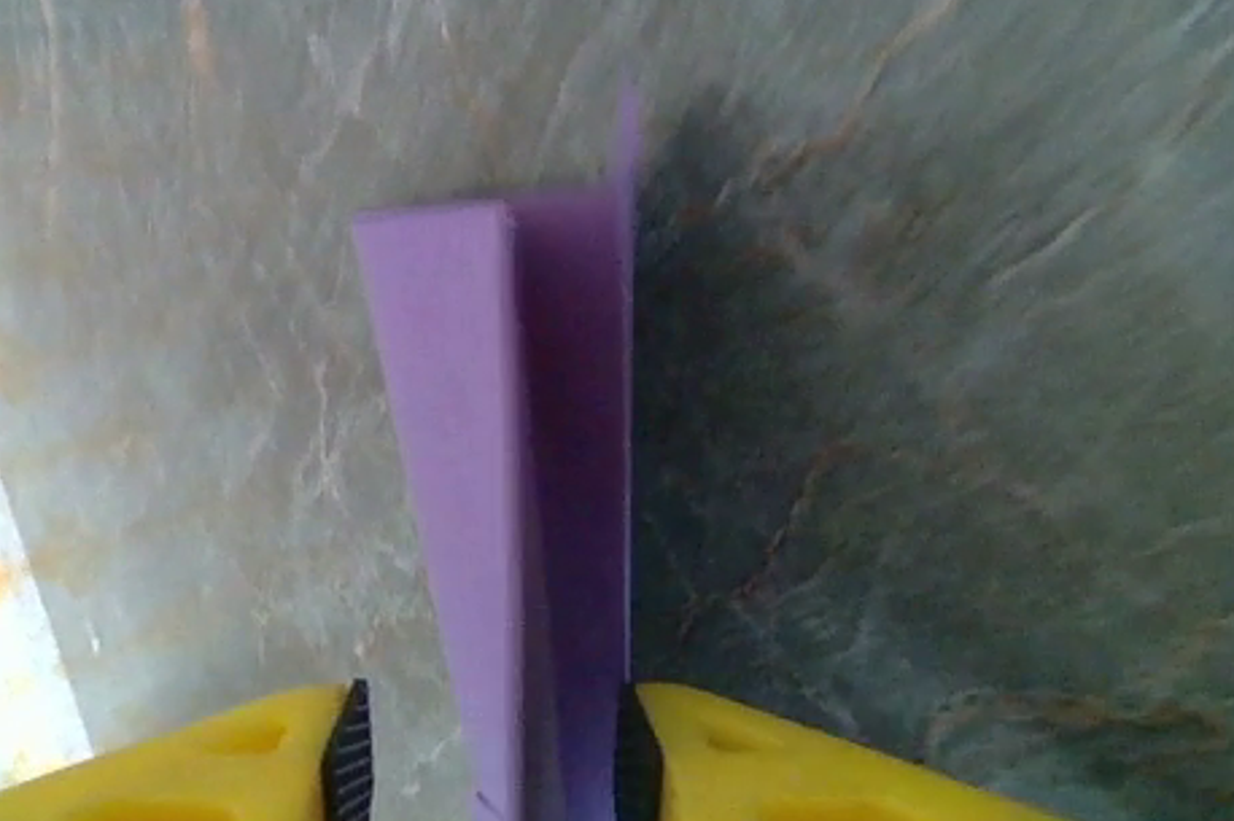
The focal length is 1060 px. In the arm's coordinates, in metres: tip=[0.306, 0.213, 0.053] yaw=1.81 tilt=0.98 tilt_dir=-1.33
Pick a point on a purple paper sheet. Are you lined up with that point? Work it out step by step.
Purple paper sheet: pixel (486, 351)
Where the gripper would land if it went straight down: (791, 583)
Offset right in the picture ≈ -0.050 m
Offset up in the picture ≈ 0.008 m
Picture right, in the arm's axes = (cos(yaw), sin(yaw)) = (cos(1.81), sin(1.81)) = (-0.237, 0.972)
Picture up, in the arm's axes = (-sin(yaw), cos(yaw)) = (-0.972, -0.237)
Move = offset right × picture right + offset up × picture up = -0.050 × (-0.237, 0.972) + 0.008 × (-0.972, -0.237) = (0.004, -0.050) m
Target = tip + move = (0.306, 0.213) + (0.004, -0.050) = (0.310, 0.163) m
Distance to move = √(0.004² + (-0.050)²) = 0.050 m
Lined up (within 0.02 m)? 0.050 ≥ 0.02, so no
